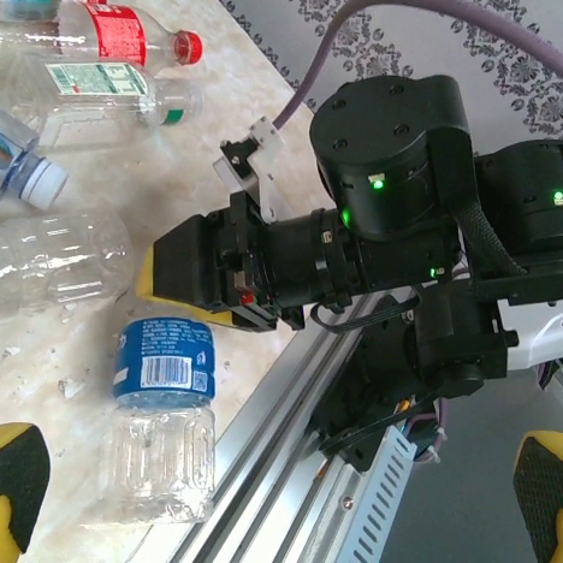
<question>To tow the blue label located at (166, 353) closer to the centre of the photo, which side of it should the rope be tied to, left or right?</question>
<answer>Right.</answer>
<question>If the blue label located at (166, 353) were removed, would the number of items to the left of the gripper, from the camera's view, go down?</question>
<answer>Yes.</answer>
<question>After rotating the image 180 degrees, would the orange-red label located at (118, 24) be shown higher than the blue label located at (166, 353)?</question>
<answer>No.</answer>
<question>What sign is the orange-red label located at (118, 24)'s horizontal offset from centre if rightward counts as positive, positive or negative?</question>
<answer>Negative.</answer>
